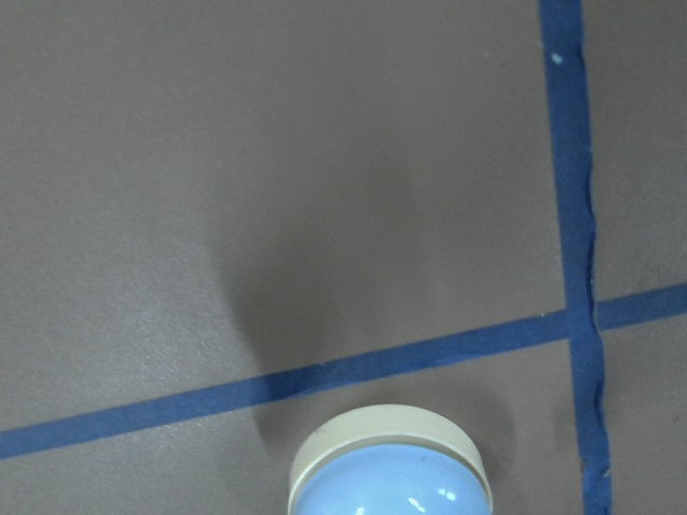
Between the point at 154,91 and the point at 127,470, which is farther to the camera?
the point at 127,470

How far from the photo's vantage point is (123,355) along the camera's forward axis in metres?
0.153

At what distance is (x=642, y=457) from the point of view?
0.173 meters

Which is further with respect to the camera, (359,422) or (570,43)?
(359,422)

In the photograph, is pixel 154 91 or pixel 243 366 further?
pixel 243 366

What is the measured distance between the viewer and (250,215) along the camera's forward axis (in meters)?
0.138

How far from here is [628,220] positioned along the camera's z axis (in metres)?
0.141

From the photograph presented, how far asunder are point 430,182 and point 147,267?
0.274 feet

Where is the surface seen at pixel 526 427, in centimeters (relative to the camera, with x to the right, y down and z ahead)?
(6.1, 5.6, 16.7)

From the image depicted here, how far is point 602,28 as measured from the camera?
0.405 ft

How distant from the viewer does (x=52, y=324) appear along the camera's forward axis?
0.149 meters

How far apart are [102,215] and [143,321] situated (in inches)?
1.32

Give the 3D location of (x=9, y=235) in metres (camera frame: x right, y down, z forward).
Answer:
(-0.093, -0.007, 0.139)

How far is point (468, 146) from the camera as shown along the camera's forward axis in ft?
0.437

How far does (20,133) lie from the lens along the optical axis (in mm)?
129

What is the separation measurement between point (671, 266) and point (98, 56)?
16.8 cm

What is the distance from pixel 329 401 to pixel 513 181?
0.088 meters

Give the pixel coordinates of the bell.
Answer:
[392, 482]
